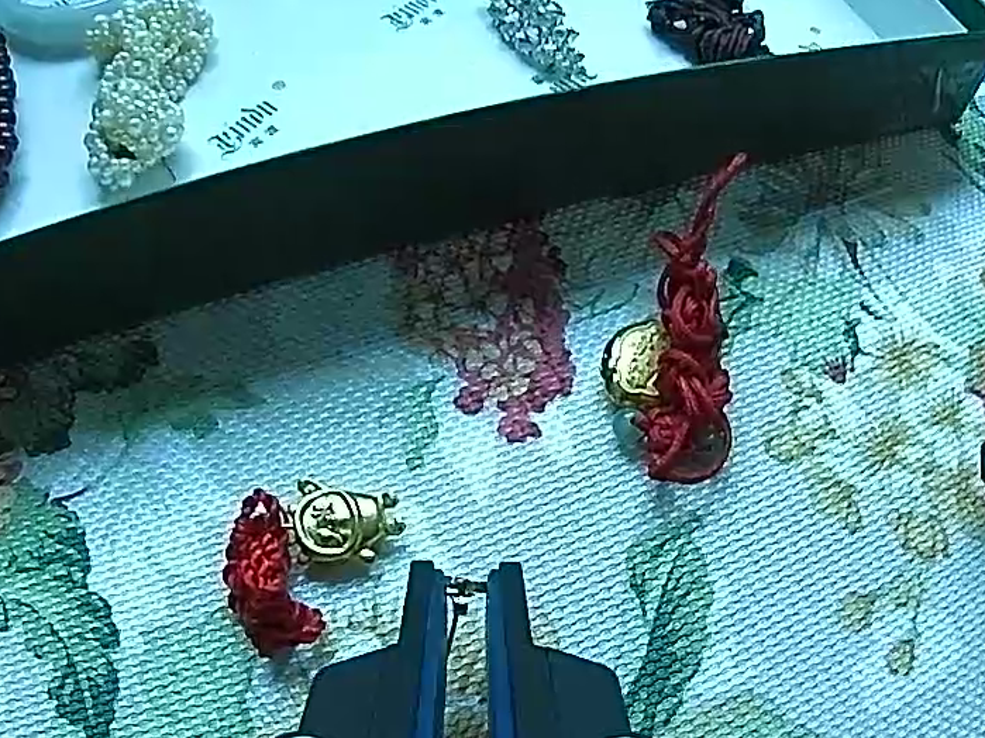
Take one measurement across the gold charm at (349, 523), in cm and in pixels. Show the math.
Actual size ≈ 1.9 cm
Edge pixels: (289, 523), (399, 523)
Size in pixels = 399 − 289 = 110 px
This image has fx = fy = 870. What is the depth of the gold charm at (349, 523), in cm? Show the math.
Distance = focal length × actual size ÷ size in pixels = 870 × 1.9 ÷ 110 = 15.0 cm
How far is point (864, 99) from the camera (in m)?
0.184
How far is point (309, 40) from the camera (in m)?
0.213
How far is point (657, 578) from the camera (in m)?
0.146
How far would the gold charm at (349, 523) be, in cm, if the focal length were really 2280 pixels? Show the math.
Distance = focal length × actual size ÷ size in pixels = 2280 × 1.9 ÷ 110 = 39.4 cm
